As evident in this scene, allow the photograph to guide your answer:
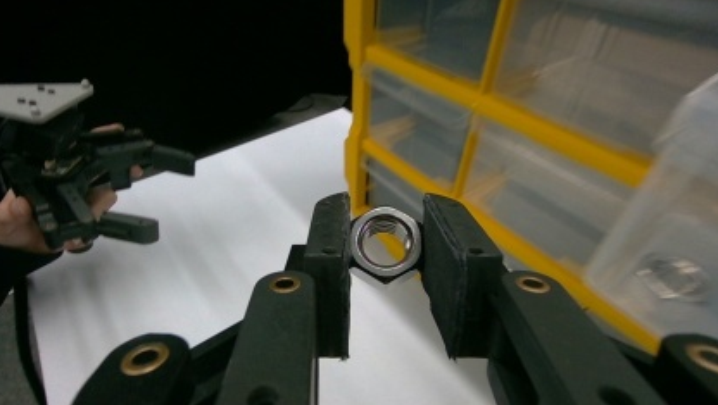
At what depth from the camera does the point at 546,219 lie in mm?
260

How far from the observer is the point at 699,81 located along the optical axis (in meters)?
0.164

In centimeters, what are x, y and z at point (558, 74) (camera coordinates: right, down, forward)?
(11.4, -7.3, 21.3)

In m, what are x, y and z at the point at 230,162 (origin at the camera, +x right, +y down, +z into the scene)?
(-0.190, -0.059, 0.552)

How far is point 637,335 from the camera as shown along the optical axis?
232 millimetres

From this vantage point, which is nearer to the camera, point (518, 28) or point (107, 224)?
point (518, 28)

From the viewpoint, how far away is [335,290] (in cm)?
7.3

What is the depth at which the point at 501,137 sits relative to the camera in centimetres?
25.6

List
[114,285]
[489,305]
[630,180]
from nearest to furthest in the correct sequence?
[489,305]
[630,180]
[114,285]

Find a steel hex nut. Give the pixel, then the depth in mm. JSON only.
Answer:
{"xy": [384, 243], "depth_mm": 430}

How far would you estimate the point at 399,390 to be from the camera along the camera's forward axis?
1.035 feet

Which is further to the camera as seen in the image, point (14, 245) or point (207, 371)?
point (14, 245)

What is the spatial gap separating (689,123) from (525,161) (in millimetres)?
165

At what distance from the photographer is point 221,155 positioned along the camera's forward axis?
56.4 cm

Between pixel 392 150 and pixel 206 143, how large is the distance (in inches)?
49.13

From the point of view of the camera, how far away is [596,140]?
0.212 m

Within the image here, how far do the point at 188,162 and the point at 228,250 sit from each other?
0.117 meters

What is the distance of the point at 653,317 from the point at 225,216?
43.3cm

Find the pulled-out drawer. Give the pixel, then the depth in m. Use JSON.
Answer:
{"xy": [679, 193], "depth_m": 0.103}
